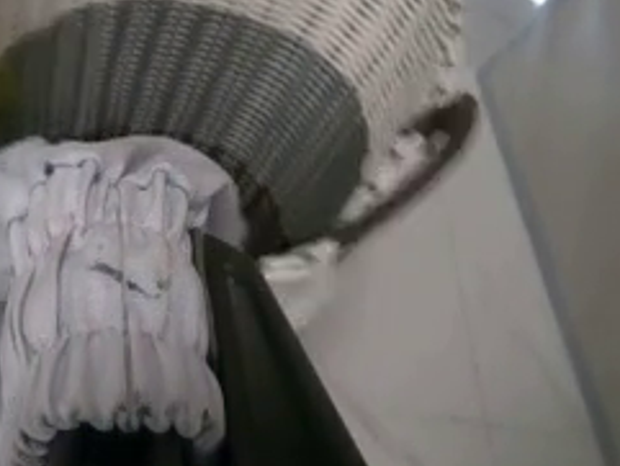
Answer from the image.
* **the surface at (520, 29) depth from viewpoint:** 5.0 feet
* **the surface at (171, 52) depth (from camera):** 2.6 feet
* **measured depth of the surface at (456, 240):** 3.9 feet
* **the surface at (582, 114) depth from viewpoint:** 4.1 feet
